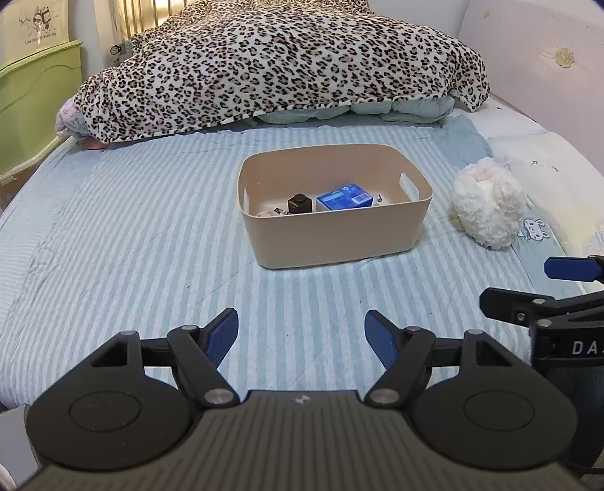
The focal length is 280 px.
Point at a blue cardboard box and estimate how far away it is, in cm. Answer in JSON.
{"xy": [344, 196], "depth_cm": 52.7}
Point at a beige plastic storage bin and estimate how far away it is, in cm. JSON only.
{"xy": [336, 242], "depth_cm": 41.1}
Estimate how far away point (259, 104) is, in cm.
76.1
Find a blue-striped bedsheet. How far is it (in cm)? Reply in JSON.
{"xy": [113, 246], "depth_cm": 46.8}
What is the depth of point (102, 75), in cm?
67.9
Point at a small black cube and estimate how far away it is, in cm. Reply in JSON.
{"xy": [299, 202], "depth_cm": 51.0}
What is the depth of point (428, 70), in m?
0.694
